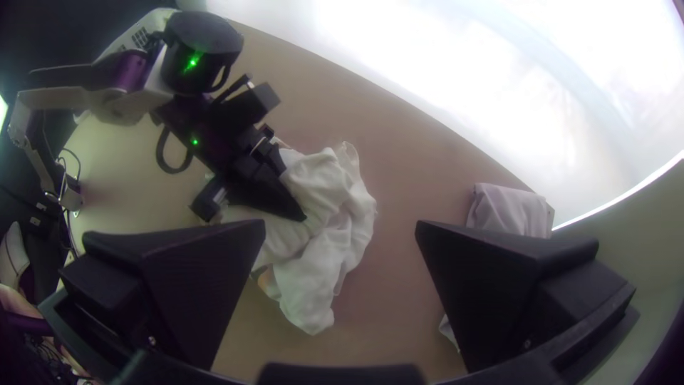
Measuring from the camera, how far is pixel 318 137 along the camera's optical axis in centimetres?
43.1

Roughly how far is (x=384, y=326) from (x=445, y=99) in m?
0.613

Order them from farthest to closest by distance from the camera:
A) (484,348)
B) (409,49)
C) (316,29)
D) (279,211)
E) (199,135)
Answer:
(316,29) → (409,49) → (279,211) → (199,135) → (484,348)

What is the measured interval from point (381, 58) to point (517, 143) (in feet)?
1.602

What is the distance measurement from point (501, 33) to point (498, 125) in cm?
27.2

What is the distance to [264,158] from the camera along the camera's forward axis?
23.8 cm

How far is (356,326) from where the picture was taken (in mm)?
300

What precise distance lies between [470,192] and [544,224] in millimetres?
173

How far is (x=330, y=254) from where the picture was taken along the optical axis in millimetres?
278

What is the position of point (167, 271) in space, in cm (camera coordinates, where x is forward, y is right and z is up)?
(4.3, -4.2, -2.6)

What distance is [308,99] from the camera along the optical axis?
46.9 cm

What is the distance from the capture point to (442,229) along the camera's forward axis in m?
0.082

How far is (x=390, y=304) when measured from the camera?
12.48 inches

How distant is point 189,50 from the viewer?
14.6 centimetres

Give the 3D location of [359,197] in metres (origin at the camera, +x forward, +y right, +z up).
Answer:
(0.326, 0.022, -0.045)

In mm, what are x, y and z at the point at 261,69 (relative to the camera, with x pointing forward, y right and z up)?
(501, -183, 211)

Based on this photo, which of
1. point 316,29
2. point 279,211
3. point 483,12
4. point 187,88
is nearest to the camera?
point 187,88

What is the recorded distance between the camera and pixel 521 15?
0.342 m

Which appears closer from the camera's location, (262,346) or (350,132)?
(262,346)

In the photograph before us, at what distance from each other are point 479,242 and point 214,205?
0.225m

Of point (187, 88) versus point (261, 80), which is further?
point (261, 80)

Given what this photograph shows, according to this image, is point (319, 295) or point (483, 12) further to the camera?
point (483, 12)

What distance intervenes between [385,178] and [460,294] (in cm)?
34.0
